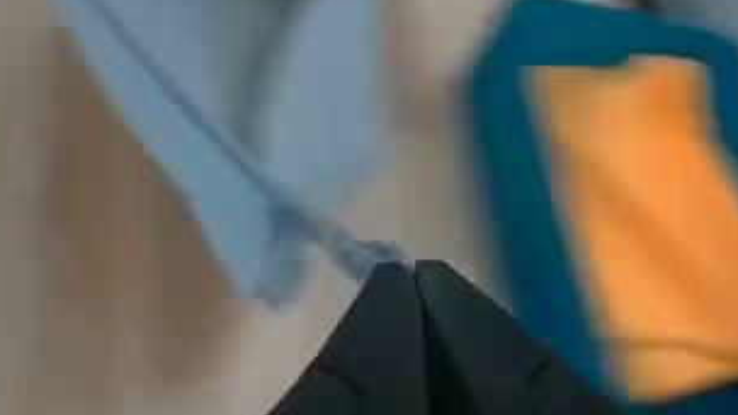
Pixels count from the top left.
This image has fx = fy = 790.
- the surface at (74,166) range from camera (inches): 13.2
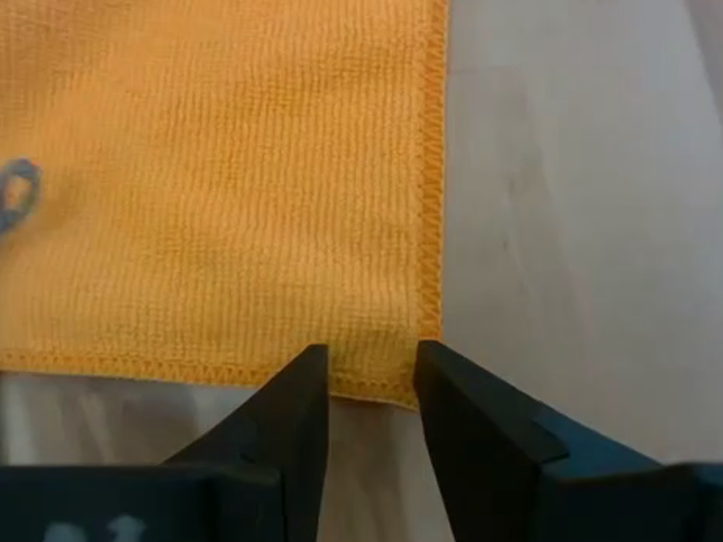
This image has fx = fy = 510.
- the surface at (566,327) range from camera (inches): 4.6
